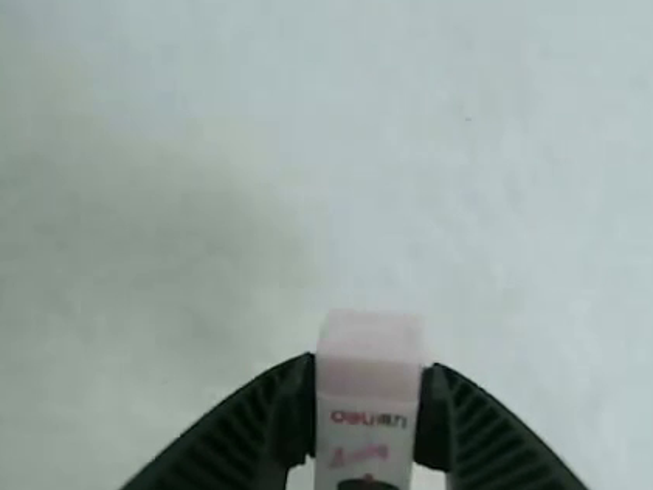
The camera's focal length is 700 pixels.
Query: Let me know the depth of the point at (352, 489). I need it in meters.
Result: Roughly 0.129 meters
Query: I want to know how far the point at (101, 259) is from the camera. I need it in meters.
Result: Roughly 0.203 meters
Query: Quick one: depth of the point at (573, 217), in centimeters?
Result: Roughly 18.1 centimeters
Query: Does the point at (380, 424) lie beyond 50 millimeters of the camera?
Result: Yes
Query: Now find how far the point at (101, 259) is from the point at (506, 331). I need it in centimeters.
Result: Roughly 11.5 centimeters
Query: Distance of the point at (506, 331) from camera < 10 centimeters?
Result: No
